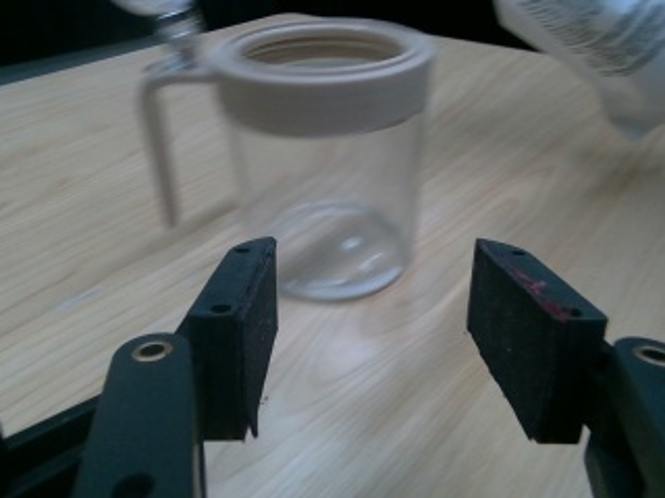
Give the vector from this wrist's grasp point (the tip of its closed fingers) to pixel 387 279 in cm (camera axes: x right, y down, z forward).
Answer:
(1.4, 0.5, 8.0)

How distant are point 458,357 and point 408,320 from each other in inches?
0.97

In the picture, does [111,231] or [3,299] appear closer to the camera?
[3,299]

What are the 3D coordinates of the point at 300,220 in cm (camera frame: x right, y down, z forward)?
(-1.2, -1.0, 16.8)

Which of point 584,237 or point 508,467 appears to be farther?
point 584,237

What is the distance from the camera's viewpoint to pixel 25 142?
32.5 cm

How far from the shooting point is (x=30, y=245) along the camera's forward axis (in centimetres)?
22.8

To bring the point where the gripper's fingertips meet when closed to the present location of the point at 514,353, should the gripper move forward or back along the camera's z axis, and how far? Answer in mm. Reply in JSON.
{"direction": "back", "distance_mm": 31}

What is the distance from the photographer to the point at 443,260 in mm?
209

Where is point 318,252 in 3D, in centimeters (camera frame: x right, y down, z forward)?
(-0.5, 0.1, 17.6)

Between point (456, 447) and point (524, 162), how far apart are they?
19.8 cm

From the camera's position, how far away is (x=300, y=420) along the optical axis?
148 mm

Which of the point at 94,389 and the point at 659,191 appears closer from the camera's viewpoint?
the point at 94,389

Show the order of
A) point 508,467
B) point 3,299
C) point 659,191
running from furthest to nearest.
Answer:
point 659,191 > point 3,299 > point 508,467

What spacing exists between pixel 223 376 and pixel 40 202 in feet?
0.805

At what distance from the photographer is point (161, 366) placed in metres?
0.065

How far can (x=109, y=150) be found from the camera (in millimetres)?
311

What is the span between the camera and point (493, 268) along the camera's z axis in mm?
91

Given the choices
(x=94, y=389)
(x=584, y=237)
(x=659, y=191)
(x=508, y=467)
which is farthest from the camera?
(x=659, y=191)

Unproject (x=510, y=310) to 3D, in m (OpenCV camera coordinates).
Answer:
(0.033, 0.011, 0.084)

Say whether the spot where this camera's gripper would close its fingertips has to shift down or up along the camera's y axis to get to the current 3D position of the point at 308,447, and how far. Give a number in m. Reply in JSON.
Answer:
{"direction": "down", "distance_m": 0.055}

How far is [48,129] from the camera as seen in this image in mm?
342

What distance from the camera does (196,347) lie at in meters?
0.073

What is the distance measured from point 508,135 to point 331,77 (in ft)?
0.704

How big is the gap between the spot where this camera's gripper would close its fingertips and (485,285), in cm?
3.0

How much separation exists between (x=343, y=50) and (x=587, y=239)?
0.145 m

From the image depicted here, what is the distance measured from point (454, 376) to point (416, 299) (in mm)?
39
